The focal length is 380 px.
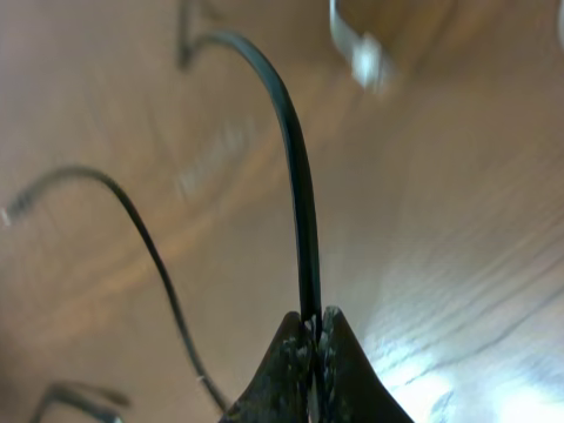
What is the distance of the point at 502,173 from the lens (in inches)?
8.38

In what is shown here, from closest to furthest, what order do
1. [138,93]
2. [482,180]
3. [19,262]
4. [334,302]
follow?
[482,180] → [334,302] → [138,93] → [19,262]

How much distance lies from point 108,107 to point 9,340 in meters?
0.252

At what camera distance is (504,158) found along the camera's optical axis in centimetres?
21.1

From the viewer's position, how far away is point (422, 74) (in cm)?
22.3

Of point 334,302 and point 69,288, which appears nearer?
point 334,302

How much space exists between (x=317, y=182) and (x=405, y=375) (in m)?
0.139

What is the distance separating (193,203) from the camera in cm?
29.1

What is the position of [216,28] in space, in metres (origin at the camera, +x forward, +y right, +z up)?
(0.270, -0.046, 0.129)

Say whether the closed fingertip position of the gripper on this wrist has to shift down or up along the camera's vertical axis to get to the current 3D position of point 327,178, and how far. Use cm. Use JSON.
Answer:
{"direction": "up", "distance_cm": 5.7}

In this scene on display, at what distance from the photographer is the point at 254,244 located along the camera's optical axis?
276 mm

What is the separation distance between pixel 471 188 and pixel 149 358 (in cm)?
27.9

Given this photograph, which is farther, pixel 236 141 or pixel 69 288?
pixel 69 288

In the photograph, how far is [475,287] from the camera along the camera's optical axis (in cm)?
22.4

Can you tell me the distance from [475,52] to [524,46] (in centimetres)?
2.5

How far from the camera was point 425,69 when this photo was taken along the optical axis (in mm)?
222

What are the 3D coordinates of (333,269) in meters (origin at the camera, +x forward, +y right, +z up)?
(0.256, 0.035, -0.039)

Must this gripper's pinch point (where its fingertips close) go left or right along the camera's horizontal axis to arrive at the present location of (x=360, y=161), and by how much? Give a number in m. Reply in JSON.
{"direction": "right", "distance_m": 0.045}

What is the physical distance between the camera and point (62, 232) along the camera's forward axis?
13.50 inches

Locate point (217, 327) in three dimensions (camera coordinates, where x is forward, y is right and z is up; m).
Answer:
(0.294, -0.048, -0.088)

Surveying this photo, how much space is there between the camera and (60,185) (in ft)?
1.111

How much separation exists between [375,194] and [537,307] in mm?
115

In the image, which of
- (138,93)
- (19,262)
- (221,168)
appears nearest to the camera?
(221,168)

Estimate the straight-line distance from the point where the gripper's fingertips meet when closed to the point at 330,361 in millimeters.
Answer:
27

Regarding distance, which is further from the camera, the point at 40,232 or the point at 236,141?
the point at 40,232

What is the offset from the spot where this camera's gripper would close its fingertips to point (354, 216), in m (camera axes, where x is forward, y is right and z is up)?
(0.152, 0.042, 0.031)

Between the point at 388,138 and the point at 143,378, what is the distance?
27.6cm
